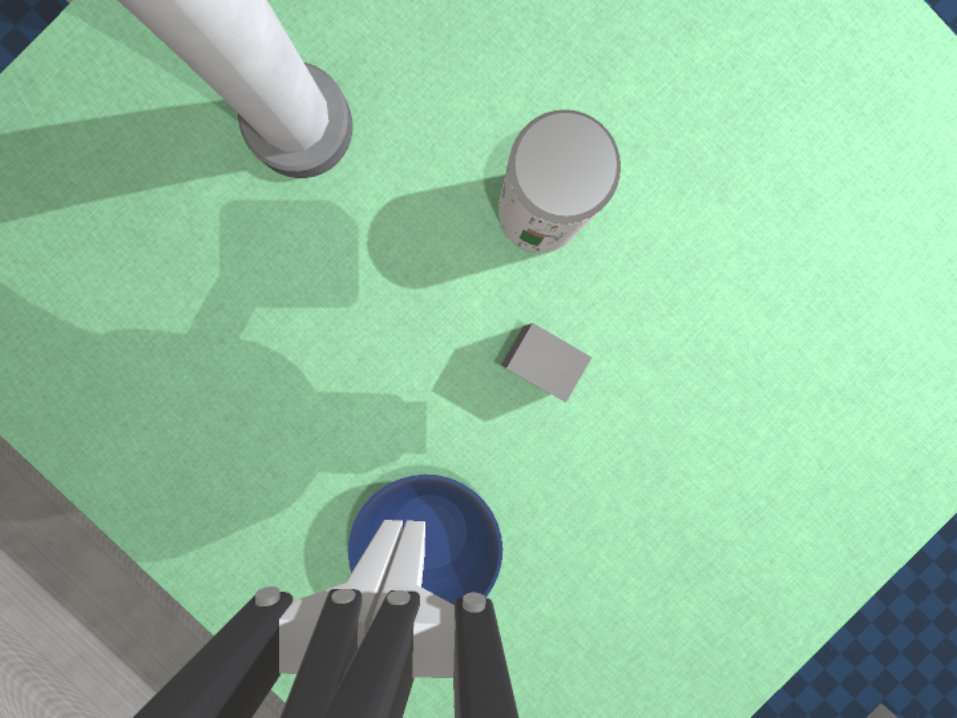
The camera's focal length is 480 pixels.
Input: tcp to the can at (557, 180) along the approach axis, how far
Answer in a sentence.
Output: In the pointing direction, the distance still to close between the jaws and the can at (557, 180) is 0.181 m.
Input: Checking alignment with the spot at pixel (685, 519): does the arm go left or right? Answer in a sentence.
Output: Relative to the gripper, the spot at pixel (685, 519) is on the right.
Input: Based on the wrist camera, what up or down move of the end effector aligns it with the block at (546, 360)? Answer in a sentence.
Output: In the gripper's frame, the block at (546, 360)'s up/down displacement from the approach line is 0.037 m up.
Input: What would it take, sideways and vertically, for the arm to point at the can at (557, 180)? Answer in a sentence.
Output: Along its own axes, the gripper should go toward the can at (557, 180) by 0.075 m to the right and 0.158 m up.
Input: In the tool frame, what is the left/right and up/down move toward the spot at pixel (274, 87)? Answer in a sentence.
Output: To center the spot at pixel (274, 87) on the tool axis, the gripper moves 0.106 m to the left and 0.215 m up.
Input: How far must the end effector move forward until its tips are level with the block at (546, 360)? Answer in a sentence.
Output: Looking down the gripper's axis, the fingertips are behind the block at (546, 360) by 0.227 m.
